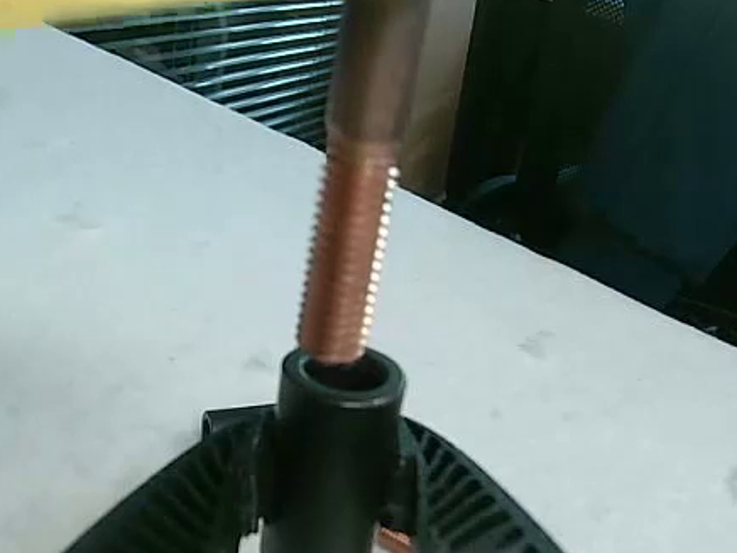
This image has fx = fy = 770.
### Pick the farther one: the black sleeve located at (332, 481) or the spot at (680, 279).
The spot at (680, 279).

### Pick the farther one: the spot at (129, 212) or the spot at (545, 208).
The spot at (545, 208).

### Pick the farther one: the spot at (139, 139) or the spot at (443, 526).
The spot at (139, 139).

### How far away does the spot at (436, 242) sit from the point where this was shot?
0.464m.

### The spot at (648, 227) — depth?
0.438m.

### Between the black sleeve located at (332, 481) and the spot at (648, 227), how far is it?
0.364m.

